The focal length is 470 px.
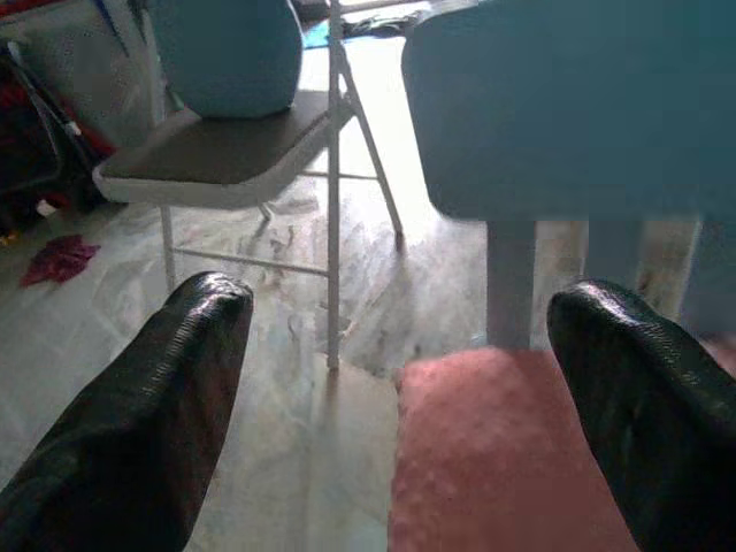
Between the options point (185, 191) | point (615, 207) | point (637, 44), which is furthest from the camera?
point (185, 191)

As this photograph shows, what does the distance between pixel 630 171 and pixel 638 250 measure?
0.084m

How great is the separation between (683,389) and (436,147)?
0.377 meters

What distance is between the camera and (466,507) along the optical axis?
353 millimetres

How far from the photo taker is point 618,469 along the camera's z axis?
0.076 m

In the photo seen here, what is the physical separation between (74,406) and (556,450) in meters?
0.377

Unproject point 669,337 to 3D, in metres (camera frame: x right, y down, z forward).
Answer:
(0.046, 0.009, 0.071)

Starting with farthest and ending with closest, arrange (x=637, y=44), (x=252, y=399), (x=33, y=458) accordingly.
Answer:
1. (x=252, y=399)
2. (x=637, y=44)
3. (x=33, y=458)

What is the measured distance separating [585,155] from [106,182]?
2.480 ft

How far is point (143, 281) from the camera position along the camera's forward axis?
1.226 meters

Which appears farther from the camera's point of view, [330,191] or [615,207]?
[330,191]

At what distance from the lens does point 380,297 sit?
1.028 meters

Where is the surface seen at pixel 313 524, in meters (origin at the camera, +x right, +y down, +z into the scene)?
(-0.088, 0.387, 0.730)

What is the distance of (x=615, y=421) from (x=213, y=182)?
28.10 inches

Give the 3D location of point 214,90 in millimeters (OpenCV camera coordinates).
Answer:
(-281, -339, 845)

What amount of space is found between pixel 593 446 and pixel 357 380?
830 millimetres

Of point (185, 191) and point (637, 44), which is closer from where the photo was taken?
point (637, 44)

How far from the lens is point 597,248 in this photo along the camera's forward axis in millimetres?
439

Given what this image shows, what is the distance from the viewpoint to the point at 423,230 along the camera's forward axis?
3.809ft

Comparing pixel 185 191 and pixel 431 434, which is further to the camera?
pixel 185 191

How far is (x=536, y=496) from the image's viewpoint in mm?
350

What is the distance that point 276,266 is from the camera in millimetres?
911

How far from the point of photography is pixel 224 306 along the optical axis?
8.6 cm
